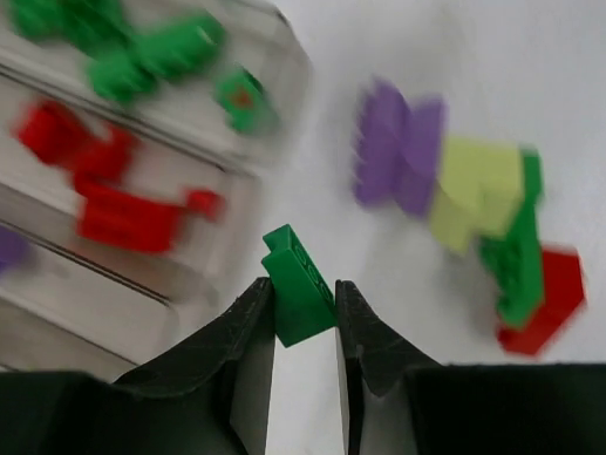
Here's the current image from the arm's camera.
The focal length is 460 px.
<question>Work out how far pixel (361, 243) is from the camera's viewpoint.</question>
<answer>0.285 m</answer>
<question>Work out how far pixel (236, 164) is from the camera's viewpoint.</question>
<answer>0.295 m</answer>
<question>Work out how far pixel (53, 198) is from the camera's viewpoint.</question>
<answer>0.321 m</answer>
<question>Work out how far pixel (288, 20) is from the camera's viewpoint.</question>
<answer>0.282 m</answer>
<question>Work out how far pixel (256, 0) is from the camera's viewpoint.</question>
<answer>0.284 m</answer>
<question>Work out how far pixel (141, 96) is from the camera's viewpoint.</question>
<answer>0.303 m</answer>
